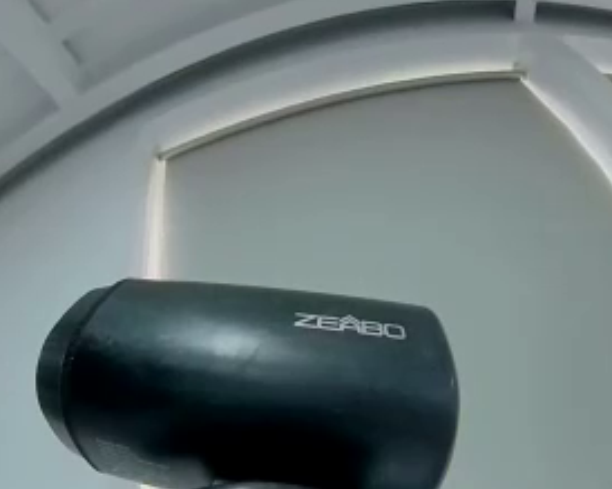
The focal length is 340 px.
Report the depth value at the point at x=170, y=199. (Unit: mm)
about 1308 mm
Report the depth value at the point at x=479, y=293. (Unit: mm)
about 898 mm
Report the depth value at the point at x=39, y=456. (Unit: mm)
about 599 mm
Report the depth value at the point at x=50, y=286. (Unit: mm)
about 979 mm
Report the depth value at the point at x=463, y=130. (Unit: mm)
about 1341 mm
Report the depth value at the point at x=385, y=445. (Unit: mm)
about 91 mm
